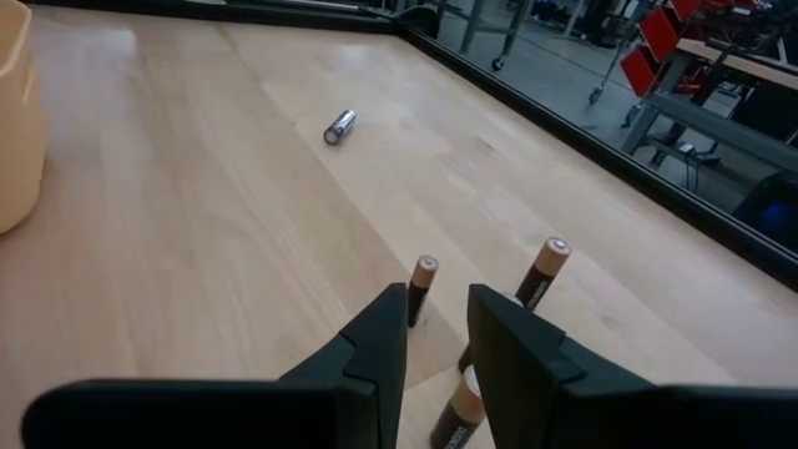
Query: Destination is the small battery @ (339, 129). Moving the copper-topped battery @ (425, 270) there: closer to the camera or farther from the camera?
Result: farther
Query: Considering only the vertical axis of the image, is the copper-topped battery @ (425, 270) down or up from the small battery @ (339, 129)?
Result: down
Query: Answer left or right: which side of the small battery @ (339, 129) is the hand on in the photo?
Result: right
